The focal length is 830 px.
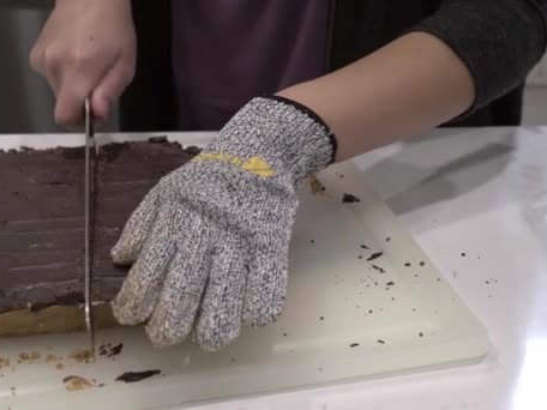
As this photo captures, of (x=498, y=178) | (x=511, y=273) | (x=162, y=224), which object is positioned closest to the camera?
(x=162, y=224)

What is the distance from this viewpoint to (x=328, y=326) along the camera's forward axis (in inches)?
27.3

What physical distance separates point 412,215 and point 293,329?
0.23 metres

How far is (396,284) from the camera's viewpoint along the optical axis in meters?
0.74

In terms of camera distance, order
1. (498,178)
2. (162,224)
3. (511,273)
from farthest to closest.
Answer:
(498,178), (511,273), (162,224)

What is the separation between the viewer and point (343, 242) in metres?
0.80

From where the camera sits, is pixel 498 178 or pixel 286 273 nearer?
pixel 286 273

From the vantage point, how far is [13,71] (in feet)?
5.29

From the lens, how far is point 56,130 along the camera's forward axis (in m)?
1.63

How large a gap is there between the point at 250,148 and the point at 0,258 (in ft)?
0.73

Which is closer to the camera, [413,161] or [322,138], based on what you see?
[322,138]

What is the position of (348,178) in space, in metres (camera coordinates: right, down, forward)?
(0.08, -0.03, 0.88)

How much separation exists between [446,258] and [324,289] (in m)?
0.14

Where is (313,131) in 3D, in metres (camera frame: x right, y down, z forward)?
(0.03, -0.06, 0.71)

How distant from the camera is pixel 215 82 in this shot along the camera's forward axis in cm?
106

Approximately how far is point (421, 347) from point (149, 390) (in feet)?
0.73

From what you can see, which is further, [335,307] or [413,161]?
[413,161]

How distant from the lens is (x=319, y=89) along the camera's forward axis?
0.75 m

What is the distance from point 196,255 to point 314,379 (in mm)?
140

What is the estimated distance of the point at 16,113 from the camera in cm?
167

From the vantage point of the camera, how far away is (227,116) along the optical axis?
1.07 meters

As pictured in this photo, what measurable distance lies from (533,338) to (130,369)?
1.10 feet

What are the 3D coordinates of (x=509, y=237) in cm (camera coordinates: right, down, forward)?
(23, 3, 82)
